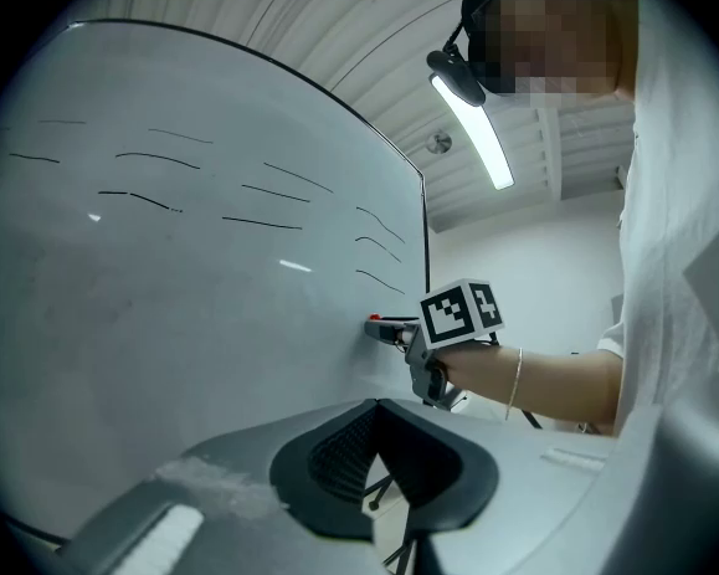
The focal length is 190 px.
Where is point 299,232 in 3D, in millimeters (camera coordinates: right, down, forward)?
(-89, -82, 271)

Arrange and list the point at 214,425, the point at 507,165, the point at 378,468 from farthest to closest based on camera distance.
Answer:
the point at 507,165
the point at 378,468
the point at 214,425

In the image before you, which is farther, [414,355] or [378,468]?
[378,468]

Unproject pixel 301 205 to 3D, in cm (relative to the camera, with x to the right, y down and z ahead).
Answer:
(-9.2, -13.0, 28.0)

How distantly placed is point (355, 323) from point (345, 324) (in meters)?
0.020

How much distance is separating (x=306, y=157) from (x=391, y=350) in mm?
399

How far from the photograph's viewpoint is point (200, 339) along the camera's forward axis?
0.165m

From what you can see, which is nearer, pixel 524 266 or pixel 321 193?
pixel 321 193

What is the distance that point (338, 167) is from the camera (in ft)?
1.138

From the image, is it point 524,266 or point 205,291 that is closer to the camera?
point 205,291

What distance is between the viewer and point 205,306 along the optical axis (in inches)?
6.92

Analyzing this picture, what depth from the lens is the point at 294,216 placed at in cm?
27.0

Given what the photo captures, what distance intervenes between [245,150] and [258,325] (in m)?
0.258

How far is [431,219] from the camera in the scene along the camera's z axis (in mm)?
2382

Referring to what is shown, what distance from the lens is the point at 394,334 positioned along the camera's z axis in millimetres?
264

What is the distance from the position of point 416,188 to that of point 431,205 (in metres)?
1.900

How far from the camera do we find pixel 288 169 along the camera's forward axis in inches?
10.73

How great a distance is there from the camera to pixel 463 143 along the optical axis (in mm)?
1354

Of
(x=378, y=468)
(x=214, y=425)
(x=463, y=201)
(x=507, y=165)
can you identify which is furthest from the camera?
(x=463, y=201)

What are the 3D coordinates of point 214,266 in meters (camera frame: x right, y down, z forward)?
(-0.169, -0.027, 0.189)

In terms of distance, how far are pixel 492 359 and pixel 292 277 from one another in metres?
0.269

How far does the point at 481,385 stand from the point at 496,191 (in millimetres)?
2407

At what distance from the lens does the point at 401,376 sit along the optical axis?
0.359 meters
